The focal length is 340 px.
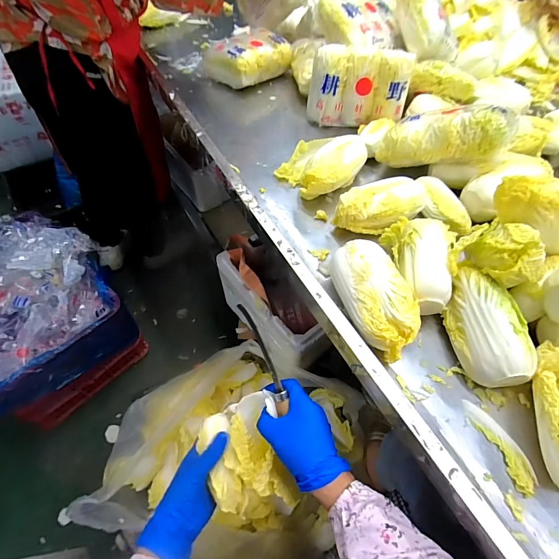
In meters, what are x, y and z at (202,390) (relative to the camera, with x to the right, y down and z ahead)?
(-0.208, 0.301, 0.909)

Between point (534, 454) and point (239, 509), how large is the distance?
0.341 meters

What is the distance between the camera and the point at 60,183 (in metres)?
1.430

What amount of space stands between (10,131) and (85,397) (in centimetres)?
114.3

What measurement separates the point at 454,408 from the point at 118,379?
3.739ft

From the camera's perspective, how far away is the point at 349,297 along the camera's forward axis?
0.412 meters

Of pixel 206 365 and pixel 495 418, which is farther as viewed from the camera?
pixel 206 365

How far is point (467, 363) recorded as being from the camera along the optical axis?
38.8 cm

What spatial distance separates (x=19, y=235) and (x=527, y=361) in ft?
4.311

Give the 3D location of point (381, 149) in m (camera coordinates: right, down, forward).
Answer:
(0.178, -0.228, 0.590)

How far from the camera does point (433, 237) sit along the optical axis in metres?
0.429

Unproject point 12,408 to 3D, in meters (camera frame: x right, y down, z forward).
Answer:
(-0.702, 0.338, 0.882)

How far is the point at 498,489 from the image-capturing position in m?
0.332

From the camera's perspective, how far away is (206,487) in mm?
422

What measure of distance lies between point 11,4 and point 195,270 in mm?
897

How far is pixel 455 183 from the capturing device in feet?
1.929

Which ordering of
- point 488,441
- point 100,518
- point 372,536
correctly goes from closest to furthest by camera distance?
point 372,536 < point 488,441 < point 100,518

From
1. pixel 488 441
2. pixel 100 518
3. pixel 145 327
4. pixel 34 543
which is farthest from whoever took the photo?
pixel 145 327

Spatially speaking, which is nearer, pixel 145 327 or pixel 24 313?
pixel 24 313

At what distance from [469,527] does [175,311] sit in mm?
1206

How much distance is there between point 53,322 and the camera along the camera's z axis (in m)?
0.931

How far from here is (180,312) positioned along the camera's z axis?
1.351m

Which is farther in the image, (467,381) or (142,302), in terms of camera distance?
(142,302)
